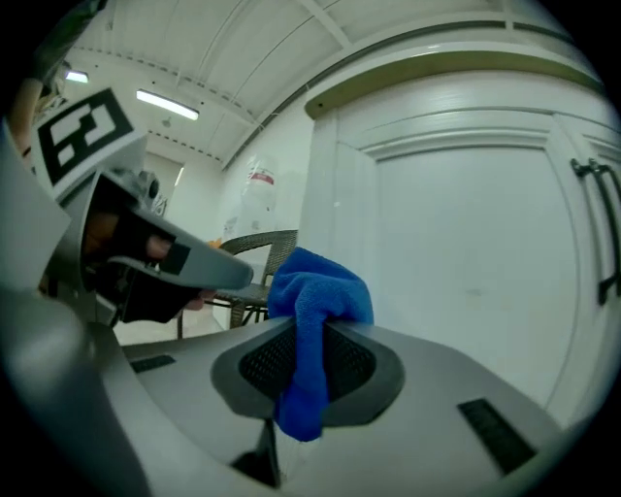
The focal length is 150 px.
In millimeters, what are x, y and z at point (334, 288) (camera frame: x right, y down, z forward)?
(17, 31, 100)

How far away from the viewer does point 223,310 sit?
807 millimetres

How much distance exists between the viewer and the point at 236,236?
0.832 m

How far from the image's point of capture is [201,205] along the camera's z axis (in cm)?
283.9

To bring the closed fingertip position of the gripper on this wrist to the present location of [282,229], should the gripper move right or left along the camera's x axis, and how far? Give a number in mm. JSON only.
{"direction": "left", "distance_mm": 197}

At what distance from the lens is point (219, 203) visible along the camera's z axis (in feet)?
9.577

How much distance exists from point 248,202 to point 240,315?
0.896 m

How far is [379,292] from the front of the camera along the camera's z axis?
11.6 centimetres

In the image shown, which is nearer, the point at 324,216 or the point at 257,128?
the point at 324,216

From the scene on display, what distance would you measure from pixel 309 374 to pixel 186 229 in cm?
374.5

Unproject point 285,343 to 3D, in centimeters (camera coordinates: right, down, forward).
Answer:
(-1.6, 6.2, 8.2)

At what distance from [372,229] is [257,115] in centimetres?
302.4

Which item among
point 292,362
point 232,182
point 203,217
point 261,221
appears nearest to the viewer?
point 292,362

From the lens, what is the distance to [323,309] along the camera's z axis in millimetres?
95

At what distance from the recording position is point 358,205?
0.141 m

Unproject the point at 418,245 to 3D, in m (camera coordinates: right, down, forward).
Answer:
(0.088, 0.000, 0.103)

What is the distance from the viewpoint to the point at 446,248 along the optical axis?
89mm

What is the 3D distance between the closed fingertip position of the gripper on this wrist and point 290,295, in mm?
17

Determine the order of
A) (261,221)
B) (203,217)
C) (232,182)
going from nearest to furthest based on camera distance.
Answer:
(261,221) → (232,182) → (203,217)

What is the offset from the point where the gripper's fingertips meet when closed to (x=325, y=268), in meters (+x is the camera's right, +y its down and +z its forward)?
(0.019, -0.033, 0.014)

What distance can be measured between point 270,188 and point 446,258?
114.0 centimetres

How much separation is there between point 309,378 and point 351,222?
0.460 feet

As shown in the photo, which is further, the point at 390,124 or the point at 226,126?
the point at 226,126

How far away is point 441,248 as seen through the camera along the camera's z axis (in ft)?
0.300

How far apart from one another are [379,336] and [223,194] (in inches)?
139.19

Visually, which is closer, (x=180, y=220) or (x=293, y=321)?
(x=293, y=321)

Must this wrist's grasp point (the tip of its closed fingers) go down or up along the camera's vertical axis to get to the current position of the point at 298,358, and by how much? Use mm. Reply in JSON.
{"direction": "down", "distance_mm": 30}
